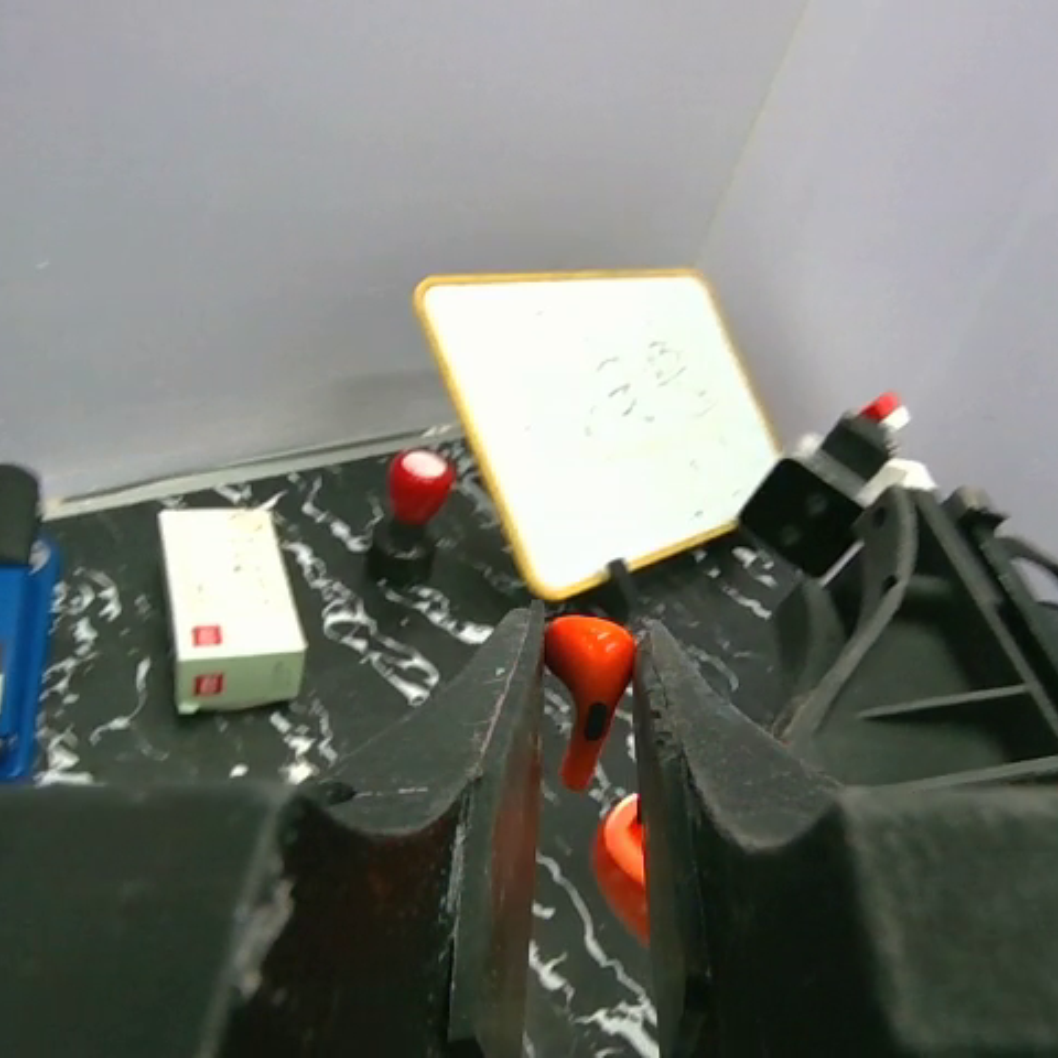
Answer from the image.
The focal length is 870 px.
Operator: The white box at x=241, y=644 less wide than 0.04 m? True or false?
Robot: false
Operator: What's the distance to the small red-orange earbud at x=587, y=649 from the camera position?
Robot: about 13.9 cm
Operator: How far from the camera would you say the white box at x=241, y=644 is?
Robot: about 39.5 cm
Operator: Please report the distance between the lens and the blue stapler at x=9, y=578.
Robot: about 37.0 cm
